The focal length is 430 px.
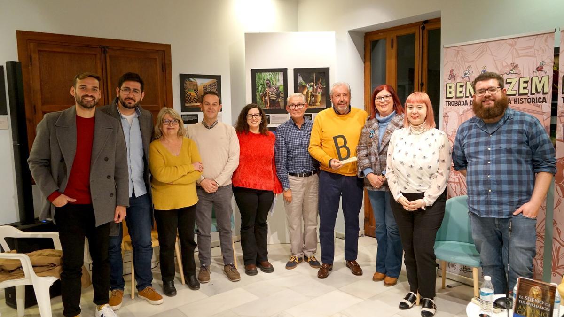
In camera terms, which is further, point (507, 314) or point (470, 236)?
point (470, 236)

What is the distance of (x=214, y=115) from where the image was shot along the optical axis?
11.9 feet

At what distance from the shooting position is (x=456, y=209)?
11.2 ft

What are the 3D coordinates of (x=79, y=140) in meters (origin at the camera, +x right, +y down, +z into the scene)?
(-1.34, -0.12, 2.84)

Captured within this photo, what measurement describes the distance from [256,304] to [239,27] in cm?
313

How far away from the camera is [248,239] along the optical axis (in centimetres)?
390

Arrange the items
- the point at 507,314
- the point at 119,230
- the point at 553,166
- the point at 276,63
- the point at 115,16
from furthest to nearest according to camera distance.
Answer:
the point at 276,63, the point at 115,16, the point at 119,230, the point at 553,166, the point at 507,314

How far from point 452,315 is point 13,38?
4035mm

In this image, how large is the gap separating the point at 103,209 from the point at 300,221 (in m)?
1.82

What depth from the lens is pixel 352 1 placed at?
15.6 ft

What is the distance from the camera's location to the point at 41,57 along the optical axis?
12.0ft

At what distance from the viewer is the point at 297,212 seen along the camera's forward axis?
13.1 ft

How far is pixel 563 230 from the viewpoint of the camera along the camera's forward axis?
9.74 feet

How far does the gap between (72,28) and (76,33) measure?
5 cm

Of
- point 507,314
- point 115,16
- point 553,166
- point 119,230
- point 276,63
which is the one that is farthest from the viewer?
point 276,63

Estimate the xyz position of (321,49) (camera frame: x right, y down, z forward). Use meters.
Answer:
(0.44, -1.22, 4.82)

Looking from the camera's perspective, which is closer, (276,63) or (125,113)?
(125,113)

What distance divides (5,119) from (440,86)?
153 inches

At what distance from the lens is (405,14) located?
4250mm

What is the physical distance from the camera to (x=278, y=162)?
3893 millimetres

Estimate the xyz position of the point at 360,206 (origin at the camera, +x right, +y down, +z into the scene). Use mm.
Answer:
(685, 417, 3756)

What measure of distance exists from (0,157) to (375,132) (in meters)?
3.10

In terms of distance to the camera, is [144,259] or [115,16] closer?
[144,259]
